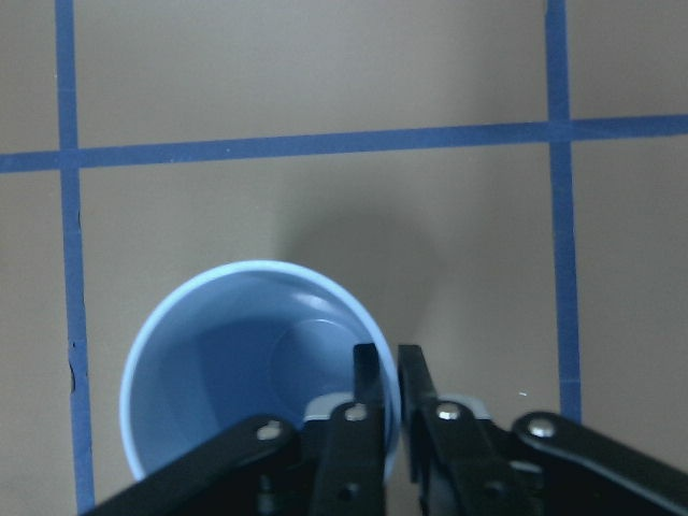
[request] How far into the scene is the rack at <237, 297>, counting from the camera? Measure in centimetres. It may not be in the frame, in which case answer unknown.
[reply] unknown
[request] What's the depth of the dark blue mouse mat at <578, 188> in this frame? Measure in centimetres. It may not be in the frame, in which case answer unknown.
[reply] unknown
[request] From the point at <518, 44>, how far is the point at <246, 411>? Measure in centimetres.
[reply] 20.5 centimeters
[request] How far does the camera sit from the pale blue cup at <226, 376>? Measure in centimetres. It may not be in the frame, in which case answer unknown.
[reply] 19.3 centimeters
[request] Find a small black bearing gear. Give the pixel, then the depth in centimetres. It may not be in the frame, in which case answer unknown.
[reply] unknown
